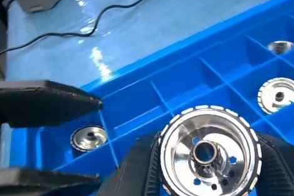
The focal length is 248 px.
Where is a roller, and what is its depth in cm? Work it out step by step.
Pixel: (208, 157)
Endpoints: (161, 162), (260, 153)
Size in the image = √((260 − 161)² + (162 − 153)²) = 99 px
Actual size ≈ 3.5 cm
Depth = focal length × actual size / size in the image = 248 × 3.5 / 99 = 8.8 cm
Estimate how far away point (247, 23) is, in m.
0.245
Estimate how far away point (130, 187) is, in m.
0.068
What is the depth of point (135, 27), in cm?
40.1
